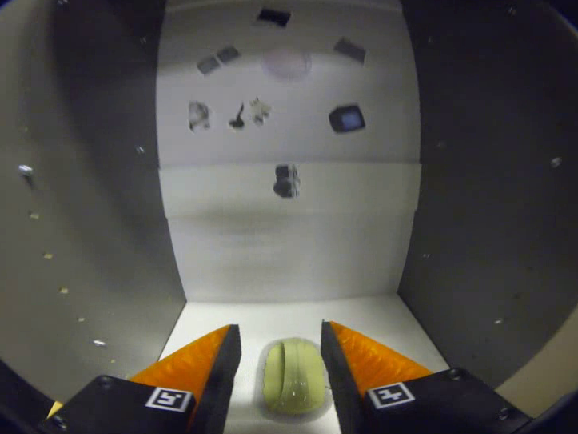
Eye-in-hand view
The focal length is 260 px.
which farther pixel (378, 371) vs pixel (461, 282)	Pixel (461, 282)
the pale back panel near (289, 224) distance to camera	35.0 cm
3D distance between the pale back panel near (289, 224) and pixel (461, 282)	23.4 cm
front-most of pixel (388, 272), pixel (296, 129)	Pixel (296, 129)
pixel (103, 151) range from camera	18.7 cm
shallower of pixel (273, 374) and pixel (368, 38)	Pixel (273, 374)
